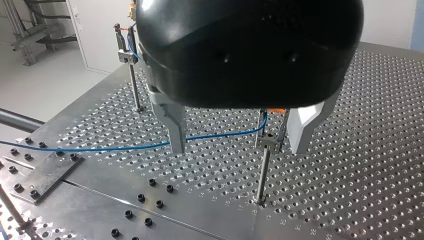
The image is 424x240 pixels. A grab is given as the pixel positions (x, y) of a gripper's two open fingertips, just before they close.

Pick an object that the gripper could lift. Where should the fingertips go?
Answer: [[250, 142], [285, 151]]

